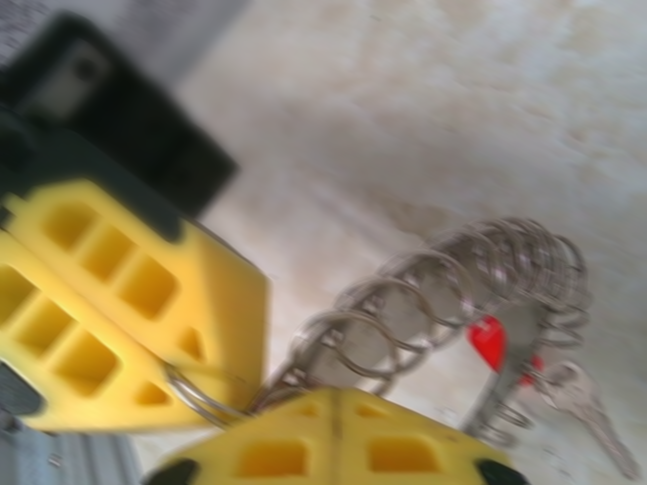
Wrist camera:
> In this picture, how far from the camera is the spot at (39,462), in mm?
413
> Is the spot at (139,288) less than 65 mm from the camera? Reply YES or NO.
NO
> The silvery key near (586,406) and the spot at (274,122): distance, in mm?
377
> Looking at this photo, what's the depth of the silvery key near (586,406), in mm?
200
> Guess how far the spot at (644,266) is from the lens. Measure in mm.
213
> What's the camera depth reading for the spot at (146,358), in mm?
88
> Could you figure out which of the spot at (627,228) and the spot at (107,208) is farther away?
spot at (627,228)
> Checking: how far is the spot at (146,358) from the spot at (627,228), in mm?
240
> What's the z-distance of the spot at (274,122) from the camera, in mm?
468
